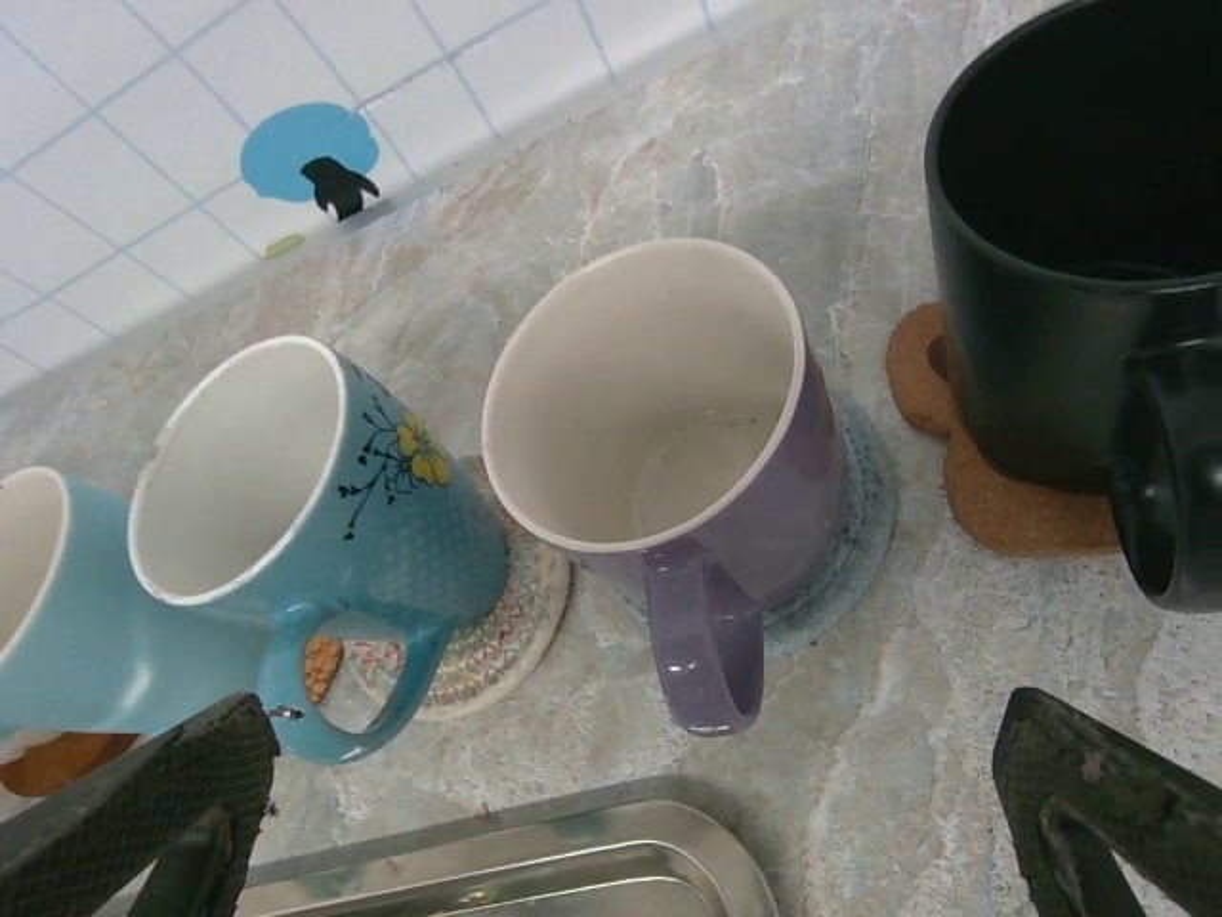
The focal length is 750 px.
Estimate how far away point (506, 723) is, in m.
0.261
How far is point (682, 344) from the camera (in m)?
0.225
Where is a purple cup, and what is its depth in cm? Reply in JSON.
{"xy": [659, 409], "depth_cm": 25.0}
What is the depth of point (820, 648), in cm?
22.7
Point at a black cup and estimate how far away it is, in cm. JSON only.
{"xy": [1079, 251], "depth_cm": 22.1}
